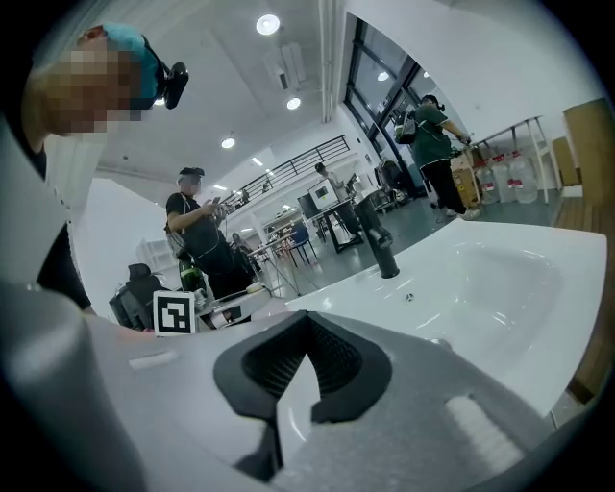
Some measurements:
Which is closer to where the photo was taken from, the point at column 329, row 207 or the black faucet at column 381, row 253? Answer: It looks like the black faucet at column 381, row 253 is nearer.
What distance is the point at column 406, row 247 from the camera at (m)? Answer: The point at column 406, row 247 sits about 1.365 m away.
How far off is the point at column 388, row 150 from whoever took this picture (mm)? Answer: Close to 3575 mm.
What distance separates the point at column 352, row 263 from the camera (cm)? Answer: Estimated at 170.5 cm.
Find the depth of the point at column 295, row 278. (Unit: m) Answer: 2.191 m from the camera.
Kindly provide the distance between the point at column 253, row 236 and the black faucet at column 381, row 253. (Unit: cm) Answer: I'd say 663.1 cm.
